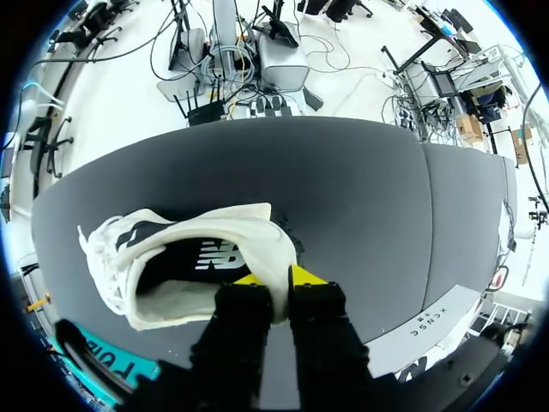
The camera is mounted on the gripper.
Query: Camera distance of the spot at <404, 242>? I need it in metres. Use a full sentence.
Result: Looking through the camera, the spot at <404, 242> is about 0.241 m away.
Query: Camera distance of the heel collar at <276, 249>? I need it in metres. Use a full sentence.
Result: Looking through the camera, the heel collar at <276, 249> is about 0.105 m away.
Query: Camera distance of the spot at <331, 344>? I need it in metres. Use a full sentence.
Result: Looking through the camera, the spot at <331, 344> is about 0.050 m away.
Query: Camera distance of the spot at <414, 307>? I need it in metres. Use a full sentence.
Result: Looking through the camera, the spot at <414, 307> is about 0.249 m away.
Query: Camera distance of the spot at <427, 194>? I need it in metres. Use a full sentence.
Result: Looking through the camera, the spot at <427, 194> is about 0.250 m away.
